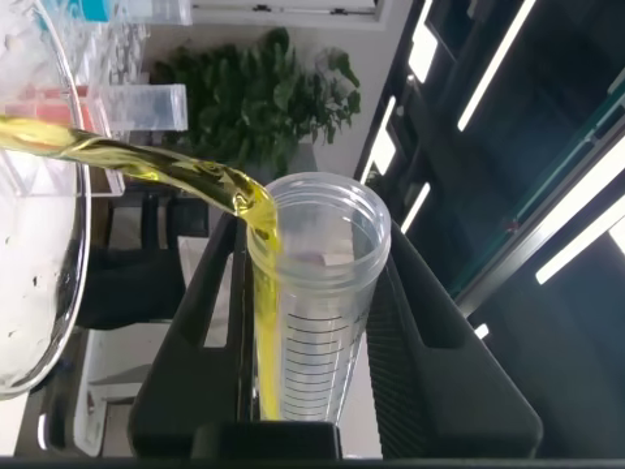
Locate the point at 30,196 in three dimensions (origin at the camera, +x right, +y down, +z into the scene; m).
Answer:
(-0.215, -0.029, 0.302)

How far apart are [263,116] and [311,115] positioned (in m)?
0.491

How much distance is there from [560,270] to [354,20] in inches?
105.94

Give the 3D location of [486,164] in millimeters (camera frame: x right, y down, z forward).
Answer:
(1702, -686, 4337)

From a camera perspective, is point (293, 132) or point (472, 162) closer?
point (293, 132)

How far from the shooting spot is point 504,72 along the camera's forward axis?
402.8cm

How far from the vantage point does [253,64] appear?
282.0 cm

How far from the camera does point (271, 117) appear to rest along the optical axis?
295.5 cm

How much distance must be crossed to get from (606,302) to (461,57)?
8.735 feet

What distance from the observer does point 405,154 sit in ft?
18.351

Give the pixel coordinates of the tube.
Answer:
(314, 325)

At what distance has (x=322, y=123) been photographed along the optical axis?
10.980 ft

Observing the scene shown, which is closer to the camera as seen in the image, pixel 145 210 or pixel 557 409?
pixel 145 210

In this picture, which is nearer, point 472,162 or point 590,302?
point 590,302

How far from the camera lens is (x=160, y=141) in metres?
3.207

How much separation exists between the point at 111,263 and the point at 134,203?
197.4cm

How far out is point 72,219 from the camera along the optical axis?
1.273 feet

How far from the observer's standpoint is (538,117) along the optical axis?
12.315ft
